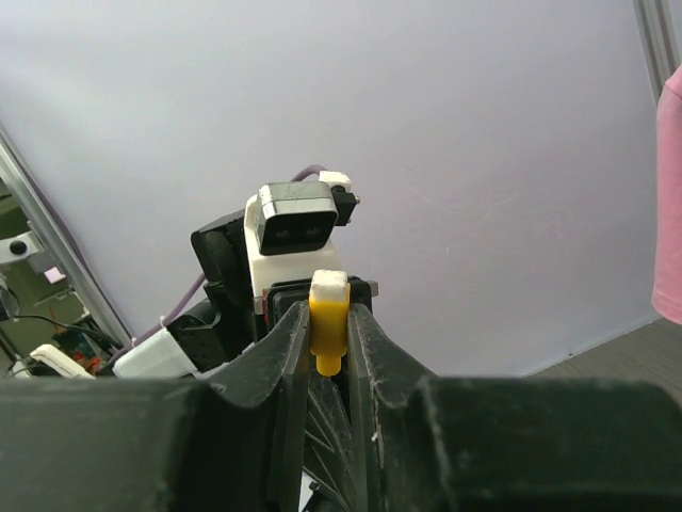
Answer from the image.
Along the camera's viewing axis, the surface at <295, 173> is 27.5 in out.
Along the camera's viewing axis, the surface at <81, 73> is 25.4 in out.
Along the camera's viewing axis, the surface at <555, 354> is 31.6 in out.
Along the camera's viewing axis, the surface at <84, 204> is 27.3 in out.
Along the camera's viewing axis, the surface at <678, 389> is 23.1 in out.
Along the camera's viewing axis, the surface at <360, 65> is 26.1 in out.
